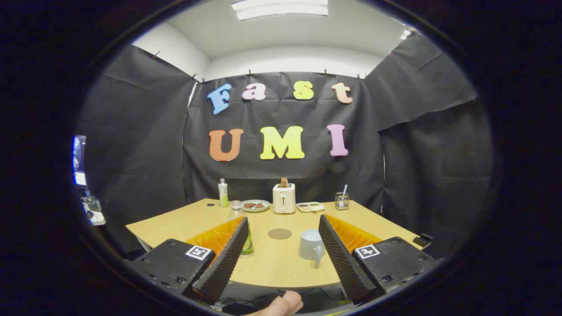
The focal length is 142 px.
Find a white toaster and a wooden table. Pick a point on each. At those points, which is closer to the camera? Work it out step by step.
White toaster: pixel (284, 198), depth: about 75.6 cm
Wooden table: pixel (272, 263), depth: about 28.9 cm
Depths: 28.9 < 75.6
Answer: wooden table
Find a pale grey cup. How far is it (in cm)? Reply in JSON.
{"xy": [312, 246], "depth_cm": 30.4}
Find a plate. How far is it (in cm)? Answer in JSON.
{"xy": [255, 205], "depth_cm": 86.8}
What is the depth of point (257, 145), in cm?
111.8
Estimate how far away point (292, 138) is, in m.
1.13
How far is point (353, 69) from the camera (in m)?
1.19
